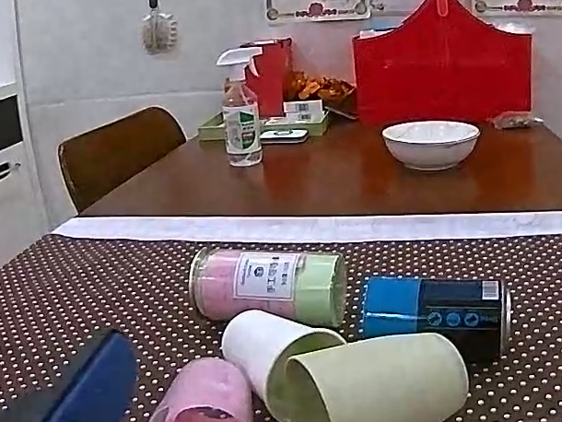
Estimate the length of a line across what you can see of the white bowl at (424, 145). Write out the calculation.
Physical size ≈ 14.9 cm
Edges: (386, 146), (474, 146)
Size in the image = 474 − 386 = 88 px
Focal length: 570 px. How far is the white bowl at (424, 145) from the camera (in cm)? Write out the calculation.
Depth = focal length × physical size ÷ size in the image = 570 × 14.9 ÷ 88 = 96.5 cm
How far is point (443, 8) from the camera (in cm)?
121.8
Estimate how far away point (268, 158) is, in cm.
108.4
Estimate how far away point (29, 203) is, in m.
1.608
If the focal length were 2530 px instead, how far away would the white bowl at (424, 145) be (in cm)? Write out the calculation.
Depth = focal length × physical size ÷ size in the image = 2530 × 14.9 ÷ 88 = 428.4 cm
